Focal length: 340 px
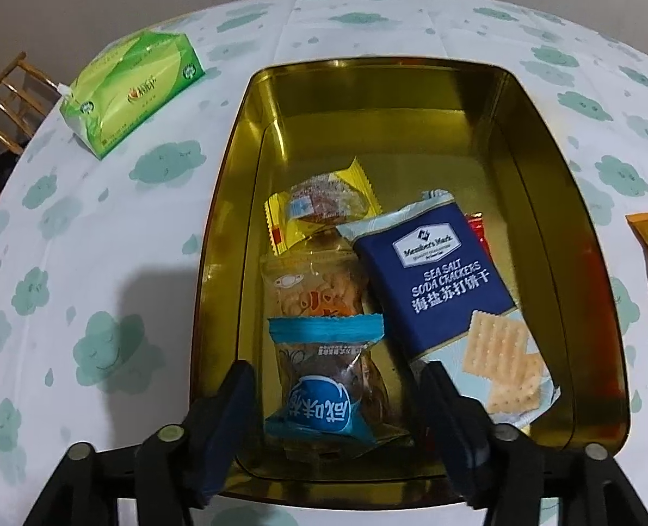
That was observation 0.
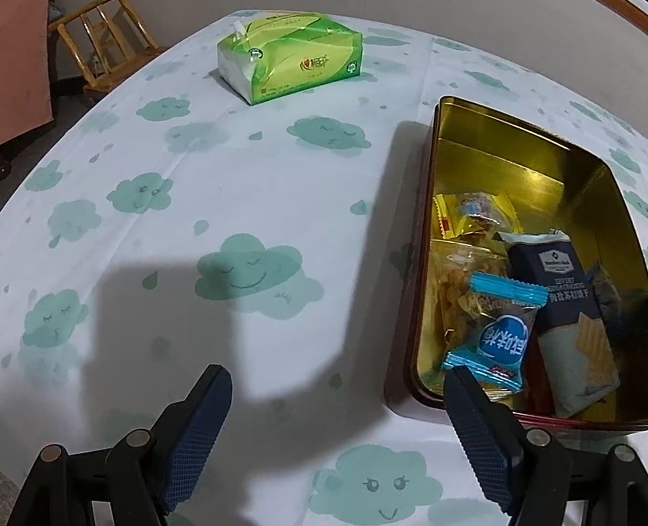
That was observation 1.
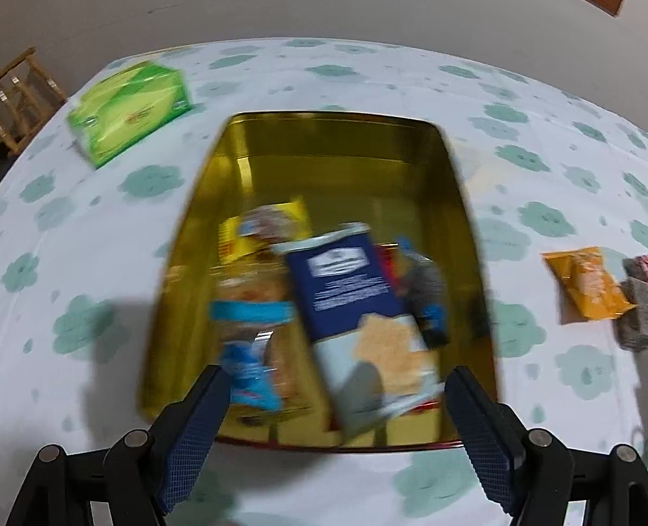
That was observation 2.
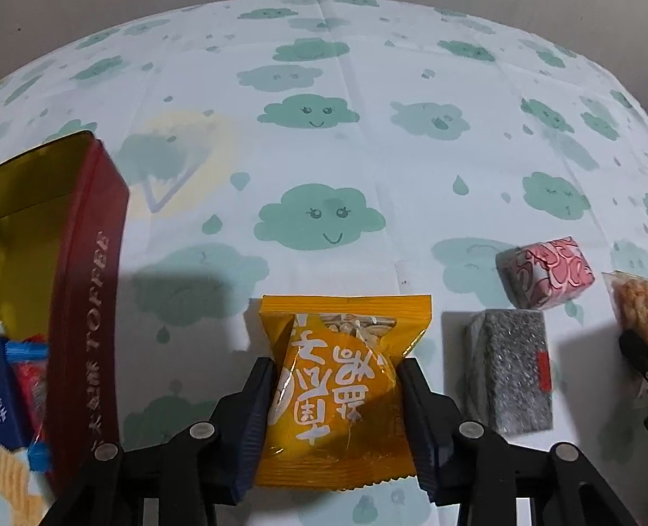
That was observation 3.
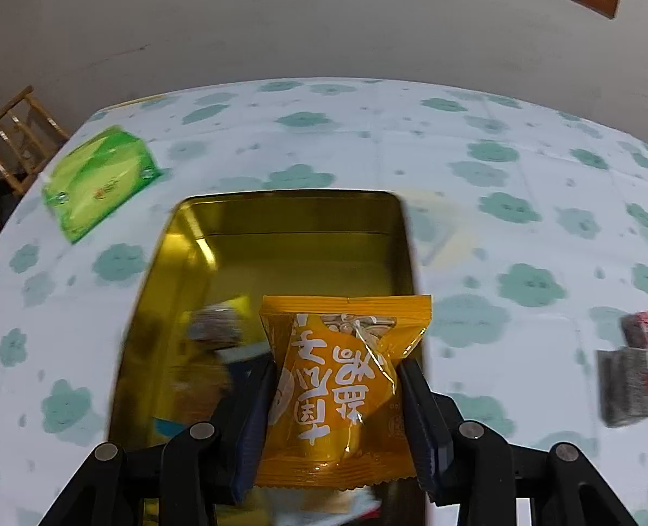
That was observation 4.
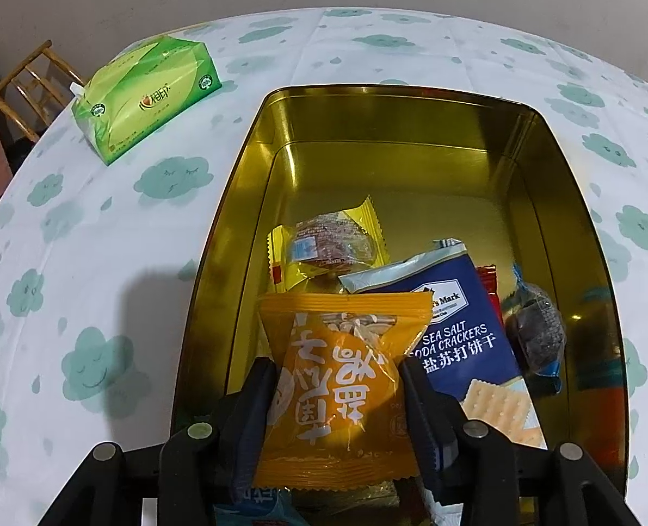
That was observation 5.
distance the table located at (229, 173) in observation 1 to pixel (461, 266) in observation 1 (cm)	18
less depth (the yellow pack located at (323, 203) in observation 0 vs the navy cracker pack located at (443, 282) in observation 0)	navy cracker pack
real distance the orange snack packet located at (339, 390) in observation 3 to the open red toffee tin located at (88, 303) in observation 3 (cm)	12
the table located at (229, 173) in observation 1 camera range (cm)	25
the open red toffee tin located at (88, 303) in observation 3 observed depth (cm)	12
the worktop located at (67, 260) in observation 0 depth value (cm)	21
